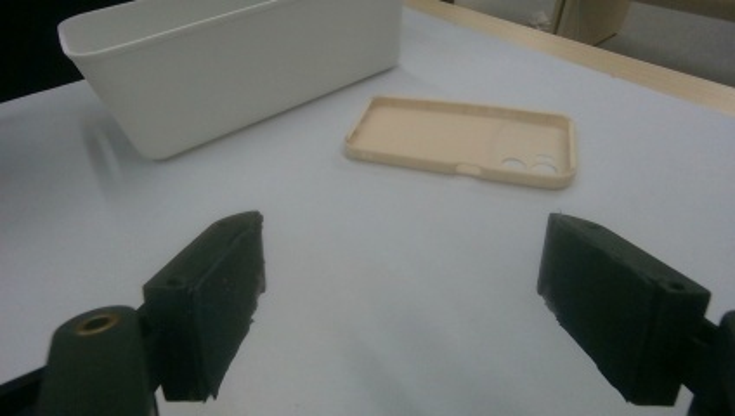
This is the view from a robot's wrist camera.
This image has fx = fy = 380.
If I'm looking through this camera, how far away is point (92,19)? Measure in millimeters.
311 mm
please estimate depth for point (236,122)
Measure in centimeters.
31.8 cm
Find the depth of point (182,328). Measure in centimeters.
6.3 cm
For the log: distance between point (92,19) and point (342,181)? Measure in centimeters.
25.4 cm
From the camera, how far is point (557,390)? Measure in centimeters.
16.8 cm
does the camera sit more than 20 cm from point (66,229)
yep
